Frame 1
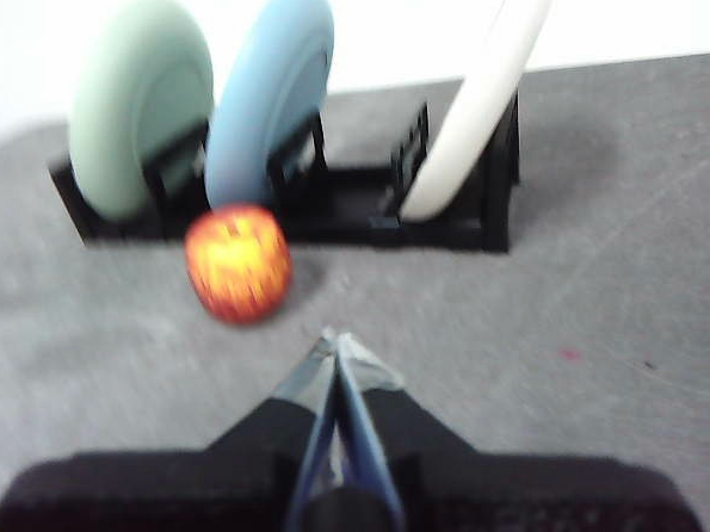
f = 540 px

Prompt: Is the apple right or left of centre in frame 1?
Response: Left

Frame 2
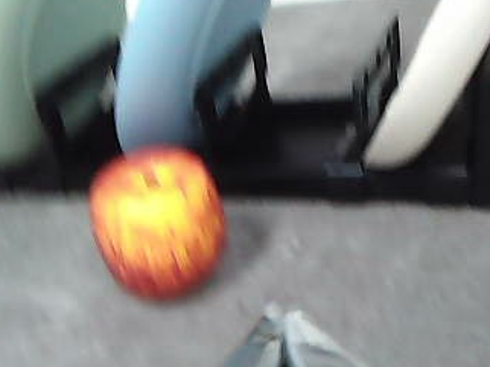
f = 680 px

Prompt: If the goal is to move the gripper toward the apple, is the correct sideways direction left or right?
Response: Left

